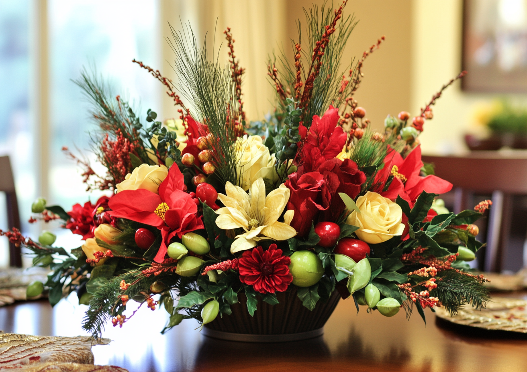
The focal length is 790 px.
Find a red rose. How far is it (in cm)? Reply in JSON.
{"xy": [307, 199], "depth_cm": 114.0}
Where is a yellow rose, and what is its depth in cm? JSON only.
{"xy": [254, 161], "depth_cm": 118.1}
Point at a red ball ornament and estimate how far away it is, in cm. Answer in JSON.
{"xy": [352, 249], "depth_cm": 115.0}
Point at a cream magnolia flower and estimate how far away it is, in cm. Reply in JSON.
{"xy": [255, 214], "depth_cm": 115.8}
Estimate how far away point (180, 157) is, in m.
1.227
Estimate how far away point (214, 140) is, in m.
1.181
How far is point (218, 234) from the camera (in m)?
1.155
